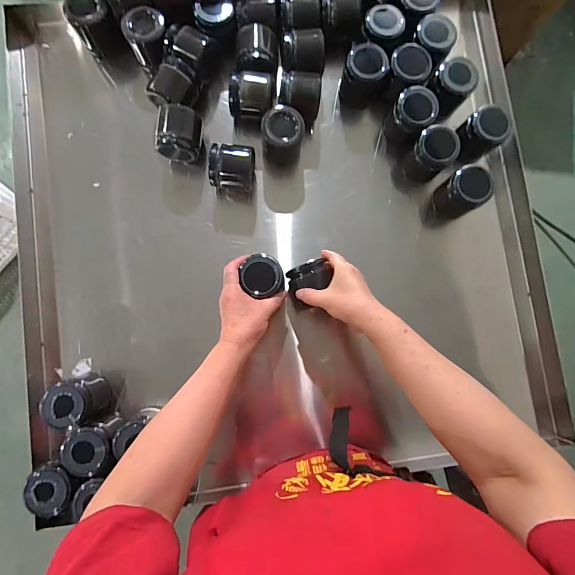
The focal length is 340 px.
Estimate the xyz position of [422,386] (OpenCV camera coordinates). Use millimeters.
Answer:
(152, 112, 383)

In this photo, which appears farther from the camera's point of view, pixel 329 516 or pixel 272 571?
pixel 329 516

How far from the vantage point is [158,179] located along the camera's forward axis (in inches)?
21.96

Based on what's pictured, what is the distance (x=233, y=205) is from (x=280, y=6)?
31.2 cm

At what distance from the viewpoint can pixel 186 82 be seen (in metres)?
0.520

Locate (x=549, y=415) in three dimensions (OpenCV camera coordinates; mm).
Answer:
(429, 210, 557)

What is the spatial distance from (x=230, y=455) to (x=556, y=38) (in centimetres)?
183.3

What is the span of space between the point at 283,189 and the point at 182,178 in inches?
6.68

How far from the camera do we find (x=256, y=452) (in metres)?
0.587

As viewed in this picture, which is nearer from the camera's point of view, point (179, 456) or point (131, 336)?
point (179, 456)

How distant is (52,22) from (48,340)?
536 mm

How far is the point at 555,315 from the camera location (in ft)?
4.756

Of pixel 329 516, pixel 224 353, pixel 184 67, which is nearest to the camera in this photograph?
pixel 329 516

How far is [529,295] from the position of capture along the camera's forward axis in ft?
1.849

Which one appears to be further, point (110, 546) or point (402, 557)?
point (110, 546)

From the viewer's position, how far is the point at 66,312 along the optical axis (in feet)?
1.834

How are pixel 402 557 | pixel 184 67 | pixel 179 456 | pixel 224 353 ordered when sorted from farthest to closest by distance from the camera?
pixel 184 67 → pixel 224 353 → pixel 179 456 → pixel 402 557

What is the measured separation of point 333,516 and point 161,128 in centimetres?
53.7

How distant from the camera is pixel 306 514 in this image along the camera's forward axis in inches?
9.88

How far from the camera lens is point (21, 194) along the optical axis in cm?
53.7

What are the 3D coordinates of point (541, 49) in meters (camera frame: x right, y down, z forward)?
(1.014, -0.947, 1.354)

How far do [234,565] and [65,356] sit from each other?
0.483m

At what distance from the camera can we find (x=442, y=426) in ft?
1.205
